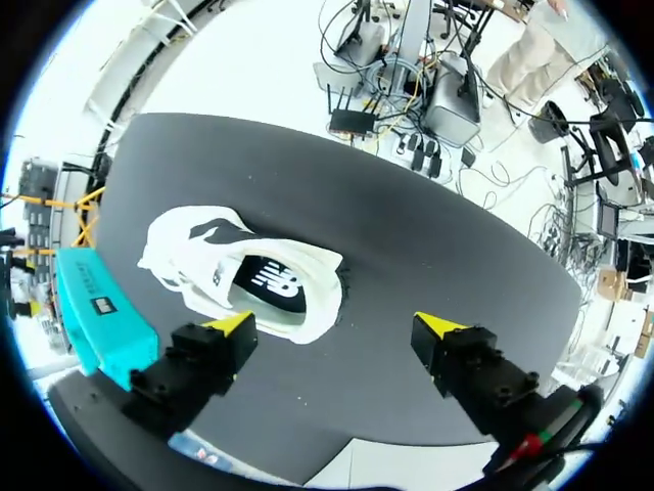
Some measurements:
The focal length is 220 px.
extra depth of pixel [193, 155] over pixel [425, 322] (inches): 7.2
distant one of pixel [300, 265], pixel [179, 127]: pixel [179, 127]
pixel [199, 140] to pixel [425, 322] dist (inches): 14.8
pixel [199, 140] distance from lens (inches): 10.8
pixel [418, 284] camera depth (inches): 9.5
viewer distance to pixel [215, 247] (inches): 7.2
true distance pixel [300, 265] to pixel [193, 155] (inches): 10.7
